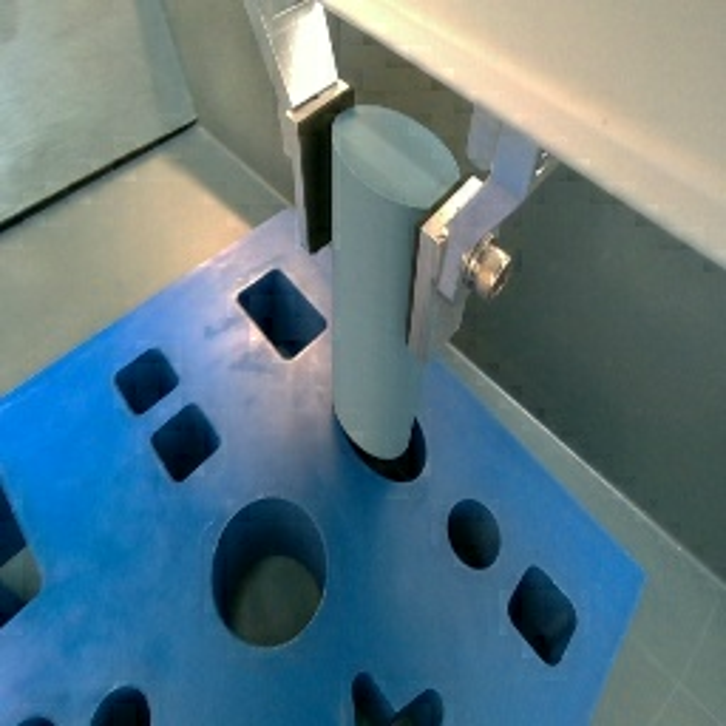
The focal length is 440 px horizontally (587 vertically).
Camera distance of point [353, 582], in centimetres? 16.7 centimetres.
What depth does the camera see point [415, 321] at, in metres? 0.131 metres.
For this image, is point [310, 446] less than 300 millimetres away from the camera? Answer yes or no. Yes.
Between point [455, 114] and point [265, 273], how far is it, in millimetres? 126 millimetres.
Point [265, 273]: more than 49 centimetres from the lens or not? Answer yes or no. No.
